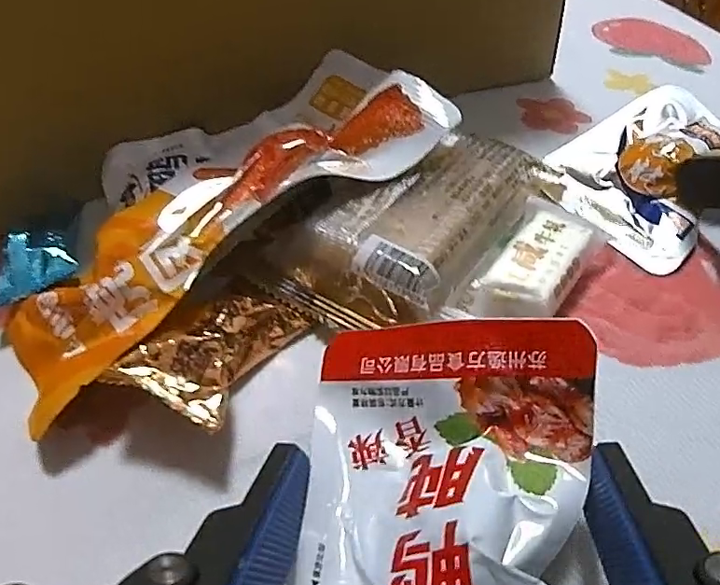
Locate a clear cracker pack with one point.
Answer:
(428, 230)

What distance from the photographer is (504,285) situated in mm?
152

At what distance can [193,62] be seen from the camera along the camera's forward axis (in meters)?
0.198

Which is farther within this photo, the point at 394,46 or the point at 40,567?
the point at 394,46

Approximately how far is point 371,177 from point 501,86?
12.6 cm

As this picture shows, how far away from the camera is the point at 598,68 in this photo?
0.273 m

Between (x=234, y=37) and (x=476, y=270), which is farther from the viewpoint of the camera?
(x=234, y=37)

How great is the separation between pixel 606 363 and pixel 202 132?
168 millimetres

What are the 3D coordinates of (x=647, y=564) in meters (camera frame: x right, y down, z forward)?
(0.041, 0.041, 0.070)

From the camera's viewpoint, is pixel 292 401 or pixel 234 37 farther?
pixel 234 37

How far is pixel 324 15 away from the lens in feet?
0.667

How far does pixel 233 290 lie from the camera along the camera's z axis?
0.526ft

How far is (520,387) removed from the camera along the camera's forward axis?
0.112 meters

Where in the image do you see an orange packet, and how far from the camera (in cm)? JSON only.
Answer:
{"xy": [130, 286], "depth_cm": 15.4}

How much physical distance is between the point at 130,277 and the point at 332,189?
0.214ft

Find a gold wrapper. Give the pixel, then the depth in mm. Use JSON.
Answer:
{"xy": [214, 352], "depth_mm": 146}

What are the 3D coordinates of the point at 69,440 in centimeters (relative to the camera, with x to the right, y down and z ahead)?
(-8.6, 4.2, 14.8)

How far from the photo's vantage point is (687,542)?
0.072 meters

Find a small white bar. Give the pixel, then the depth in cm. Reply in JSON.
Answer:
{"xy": [540, 258], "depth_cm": 15.6}

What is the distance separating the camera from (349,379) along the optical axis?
128mm

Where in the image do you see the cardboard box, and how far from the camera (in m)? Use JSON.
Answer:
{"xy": [214, 25], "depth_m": 0.190}

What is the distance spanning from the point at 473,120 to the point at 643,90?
10.2cm
